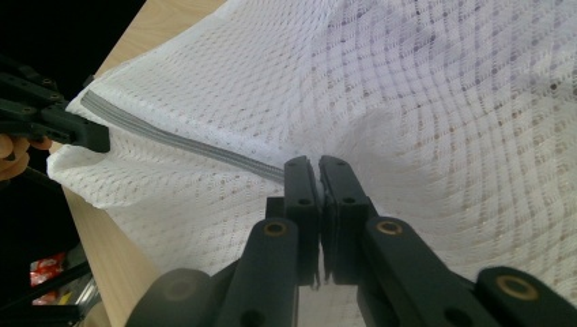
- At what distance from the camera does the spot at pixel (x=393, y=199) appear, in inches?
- Its depth is about 5.4 in.
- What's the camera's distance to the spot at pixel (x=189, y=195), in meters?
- About 0.173 m.
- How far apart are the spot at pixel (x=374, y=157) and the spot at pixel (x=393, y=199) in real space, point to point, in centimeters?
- approx 2.2 cm
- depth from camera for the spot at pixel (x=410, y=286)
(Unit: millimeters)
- The depth is 51 mm.
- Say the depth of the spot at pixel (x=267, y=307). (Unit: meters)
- Roughly 0.050 m from the viewpoint.
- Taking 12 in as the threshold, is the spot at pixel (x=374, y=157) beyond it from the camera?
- no
